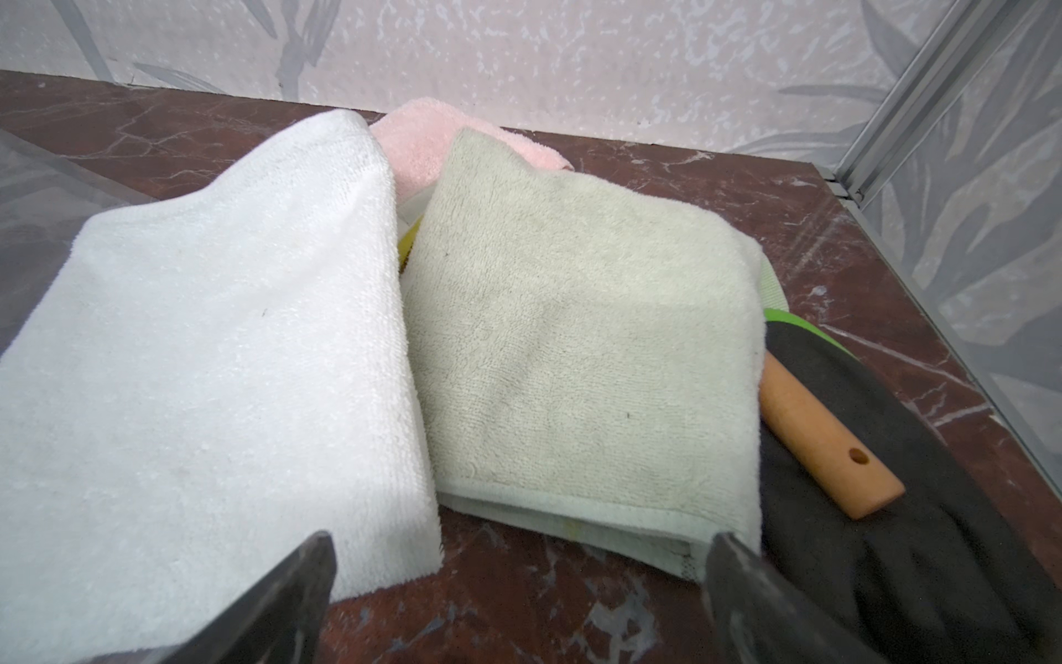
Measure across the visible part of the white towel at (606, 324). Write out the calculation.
Actual size ≈ 17.9 cm
Endpoints: (545, 531), (645, 196)
Size in the image = √((645 - 545)² + (531 - 196)²) = 350 px
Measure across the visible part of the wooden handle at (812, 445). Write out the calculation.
Actual size ≈ 2.4 cm
Endpoints: (798, 460), (838, 420)
Size in the image = √((838 - 798)² + (460 - 420)²) = 57 px
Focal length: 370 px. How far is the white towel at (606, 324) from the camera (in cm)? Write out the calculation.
Depth = focal length · actual size / size in the image = 370 · 17.9 / 350 = 18.9 cm
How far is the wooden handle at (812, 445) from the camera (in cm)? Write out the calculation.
Depth = focal length · actual size / size in the image = 370 · 2.4 / 57 = 15.6 cm
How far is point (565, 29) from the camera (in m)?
0.36
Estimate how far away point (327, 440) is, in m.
0.13
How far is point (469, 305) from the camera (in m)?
0.18
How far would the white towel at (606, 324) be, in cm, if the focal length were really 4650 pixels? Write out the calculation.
Depth = focal length · actual size / size in the image = 4650 · 17.9 / 350 = 237.8 cm
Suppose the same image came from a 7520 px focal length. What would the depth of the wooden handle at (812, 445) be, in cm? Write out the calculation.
Depth = focal length · actual size / size in the image = 7520 · 2.4 / 57 = 316.6 cm
